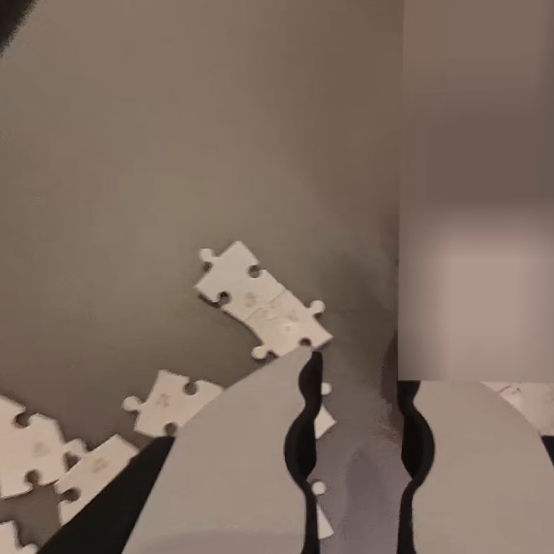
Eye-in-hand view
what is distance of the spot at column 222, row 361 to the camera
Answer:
~8.7 inches
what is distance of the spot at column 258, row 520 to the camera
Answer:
~2.8 inches
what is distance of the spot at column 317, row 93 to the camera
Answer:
~10.4 inches
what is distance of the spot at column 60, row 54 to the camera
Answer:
~9.9 inches
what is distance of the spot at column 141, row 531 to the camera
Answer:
~2.9 inches
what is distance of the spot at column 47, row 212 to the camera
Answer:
~9.1 inches
